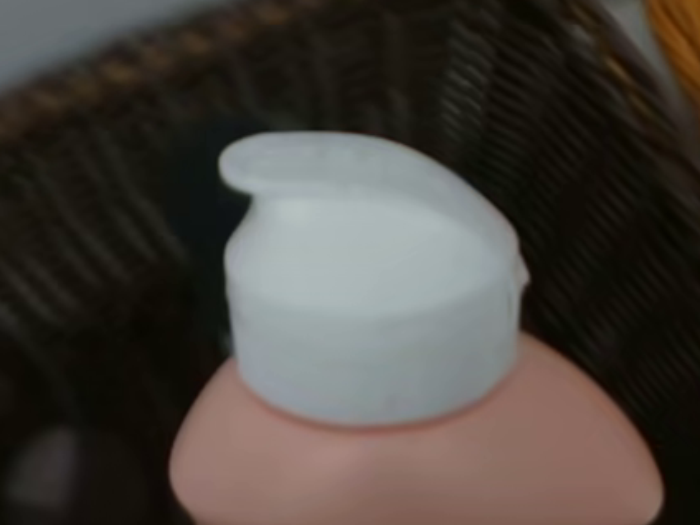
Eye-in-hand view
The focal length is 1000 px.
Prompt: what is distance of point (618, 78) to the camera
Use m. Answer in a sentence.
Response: Looking through the camera, point (618, 78) is about 0.283 meters away.

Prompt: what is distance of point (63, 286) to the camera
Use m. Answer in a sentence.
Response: Looking through the camera, point (63, 286) is about 0.346 meters away.

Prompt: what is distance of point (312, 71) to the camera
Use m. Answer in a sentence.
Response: Looking through the camera, point (312, 71) is about 0.326 meters away.

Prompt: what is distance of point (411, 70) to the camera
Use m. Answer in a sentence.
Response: Looking through the camera, point (411, 70) is about 0.335 meters away.

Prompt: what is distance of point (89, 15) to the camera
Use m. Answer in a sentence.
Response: Looking through the camera, point (89, 15) is about 0.367 meters away.

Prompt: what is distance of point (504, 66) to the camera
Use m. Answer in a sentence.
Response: Looking through the camera, point (504, 66) is about 0.322 meters away.

